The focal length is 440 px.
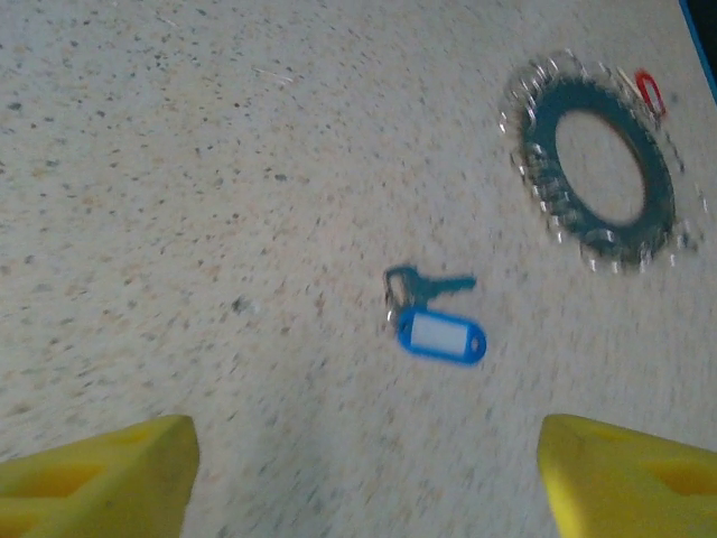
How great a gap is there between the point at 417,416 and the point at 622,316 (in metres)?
0.156

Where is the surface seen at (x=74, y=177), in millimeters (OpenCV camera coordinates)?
(-111, -37, 169)

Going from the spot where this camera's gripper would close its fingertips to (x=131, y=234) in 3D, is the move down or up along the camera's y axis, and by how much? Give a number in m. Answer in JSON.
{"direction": "up", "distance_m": 0.050}

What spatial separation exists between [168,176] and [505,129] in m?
0.202

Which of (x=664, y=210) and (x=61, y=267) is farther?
(x=664, y=210)

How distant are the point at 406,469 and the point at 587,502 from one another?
118mm

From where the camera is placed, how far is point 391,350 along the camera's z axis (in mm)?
198

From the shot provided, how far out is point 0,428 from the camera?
0.138 metres

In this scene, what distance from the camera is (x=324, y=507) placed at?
0.548ft

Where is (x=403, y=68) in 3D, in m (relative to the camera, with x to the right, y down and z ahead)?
(0.026, -0.121, 0.257)

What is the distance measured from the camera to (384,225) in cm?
21.7

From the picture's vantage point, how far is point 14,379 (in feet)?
0.468

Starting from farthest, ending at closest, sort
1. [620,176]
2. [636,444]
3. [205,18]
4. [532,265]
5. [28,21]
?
[620,176], [532,265], [205,18], [28,21], [636,444]

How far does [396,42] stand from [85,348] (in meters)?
0.231

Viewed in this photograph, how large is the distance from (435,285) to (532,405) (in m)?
0.078

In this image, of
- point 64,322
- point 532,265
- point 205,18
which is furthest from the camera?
point 532,265

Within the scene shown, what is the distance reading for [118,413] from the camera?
0.495ft

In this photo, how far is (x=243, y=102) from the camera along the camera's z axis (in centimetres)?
20.8

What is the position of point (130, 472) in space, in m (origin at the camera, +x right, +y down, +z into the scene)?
(-0.037, 0.032, 0.070)

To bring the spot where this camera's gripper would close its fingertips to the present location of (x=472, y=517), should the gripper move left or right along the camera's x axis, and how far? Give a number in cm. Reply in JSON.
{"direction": "right", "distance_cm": 4.7}

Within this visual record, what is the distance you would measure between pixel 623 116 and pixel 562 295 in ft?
0.578

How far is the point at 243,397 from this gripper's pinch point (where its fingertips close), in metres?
0.089

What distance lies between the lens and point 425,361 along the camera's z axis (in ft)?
0.666

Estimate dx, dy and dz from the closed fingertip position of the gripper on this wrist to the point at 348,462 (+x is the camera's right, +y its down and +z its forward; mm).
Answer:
(-6, 41, 83)

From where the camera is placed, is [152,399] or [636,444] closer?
[636,444]

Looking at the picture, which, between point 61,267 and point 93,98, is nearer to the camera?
point 61,267

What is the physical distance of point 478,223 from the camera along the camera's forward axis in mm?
242
